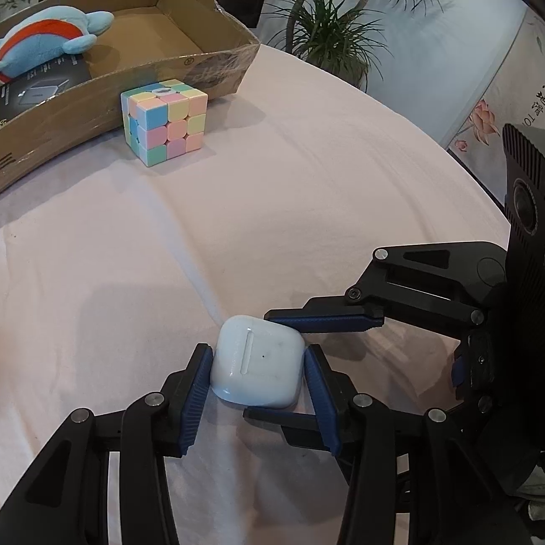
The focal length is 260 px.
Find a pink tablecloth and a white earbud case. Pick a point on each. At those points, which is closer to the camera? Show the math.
Pink tablecloth: at (212, 209), depth ≈ 18.4 cm
White earbud case: at (256, 367), depth ≈ 11.2 cm
Comparison: 11.2 < 18.4
Closer to the camera: white earbud case
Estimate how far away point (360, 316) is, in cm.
11.2
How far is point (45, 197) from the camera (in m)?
0.158
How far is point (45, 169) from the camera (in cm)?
17.1
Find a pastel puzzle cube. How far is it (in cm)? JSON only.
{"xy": [164, 122], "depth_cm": 16.5}
